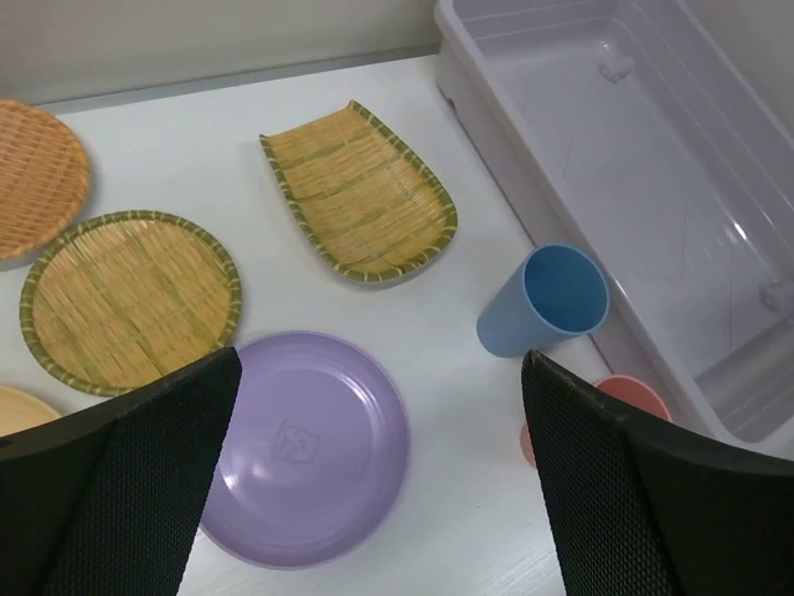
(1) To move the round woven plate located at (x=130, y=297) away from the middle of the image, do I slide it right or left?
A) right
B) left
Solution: B
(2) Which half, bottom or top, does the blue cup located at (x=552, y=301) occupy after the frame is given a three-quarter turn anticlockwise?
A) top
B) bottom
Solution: B
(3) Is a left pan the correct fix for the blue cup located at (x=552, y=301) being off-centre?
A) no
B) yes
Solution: A
